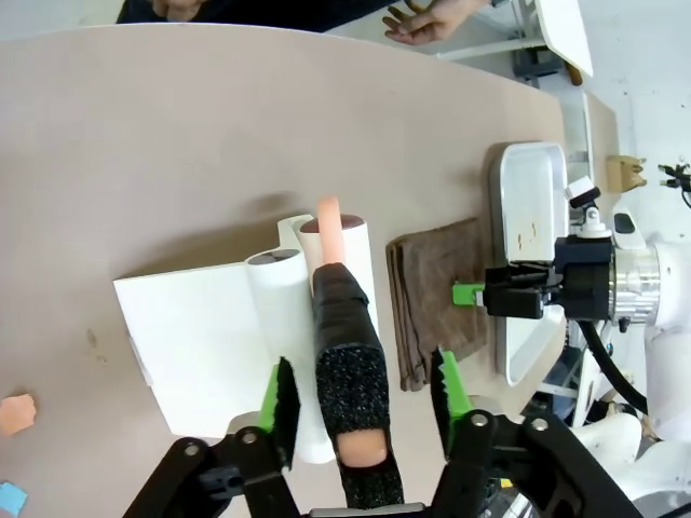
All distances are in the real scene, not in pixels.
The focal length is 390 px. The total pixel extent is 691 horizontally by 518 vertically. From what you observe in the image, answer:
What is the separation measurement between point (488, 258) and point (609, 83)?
3.67m

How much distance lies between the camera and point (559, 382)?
6.643 ft

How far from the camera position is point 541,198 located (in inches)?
25.10

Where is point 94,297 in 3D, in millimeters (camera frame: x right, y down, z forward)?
(-139, 10, 178)

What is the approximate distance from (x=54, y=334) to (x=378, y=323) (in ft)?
0.85

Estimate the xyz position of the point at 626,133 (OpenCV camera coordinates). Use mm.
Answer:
(2536, -1352, 2811)

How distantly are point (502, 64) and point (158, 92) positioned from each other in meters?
3.29

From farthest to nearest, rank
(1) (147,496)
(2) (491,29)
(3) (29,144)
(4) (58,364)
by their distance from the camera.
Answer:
(2) (491,29) → (4) (58,364) → (3) (29,144) → (1) (147,496)

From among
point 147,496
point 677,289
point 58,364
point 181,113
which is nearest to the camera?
point 147,496

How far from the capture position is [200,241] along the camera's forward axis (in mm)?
220

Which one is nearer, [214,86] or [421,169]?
[214,86]

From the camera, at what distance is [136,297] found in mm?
186

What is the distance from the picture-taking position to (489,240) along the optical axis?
1.607ft

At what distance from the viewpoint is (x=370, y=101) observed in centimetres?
30.8

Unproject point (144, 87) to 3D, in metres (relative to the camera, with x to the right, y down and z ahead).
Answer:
(-0.118, -0.108, 0.181)

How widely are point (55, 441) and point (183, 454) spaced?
146 millimetres

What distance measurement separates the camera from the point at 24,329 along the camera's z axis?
14.9cm

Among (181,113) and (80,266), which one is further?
(181,113)

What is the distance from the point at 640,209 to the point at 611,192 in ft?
4.73

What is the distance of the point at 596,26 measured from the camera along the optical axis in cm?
261.2

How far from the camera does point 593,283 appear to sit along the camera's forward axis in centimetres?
30.6

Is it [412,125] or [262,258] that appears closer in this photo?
[262,258]

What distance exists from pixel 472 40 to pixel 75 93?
8.131 ft
